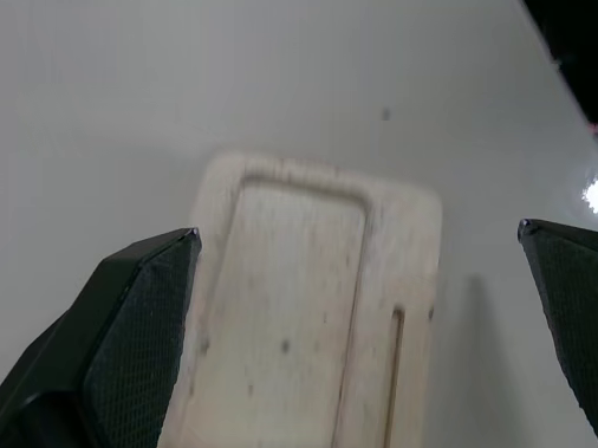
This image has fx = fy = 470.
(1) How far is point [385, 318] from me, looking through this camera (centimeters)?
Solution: 11.2 centimetres.
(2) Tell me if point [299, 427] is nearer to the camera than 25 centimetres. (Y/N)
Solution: Y.
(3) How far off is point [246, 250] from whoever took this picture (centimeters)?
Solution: 11.7 centimetres.
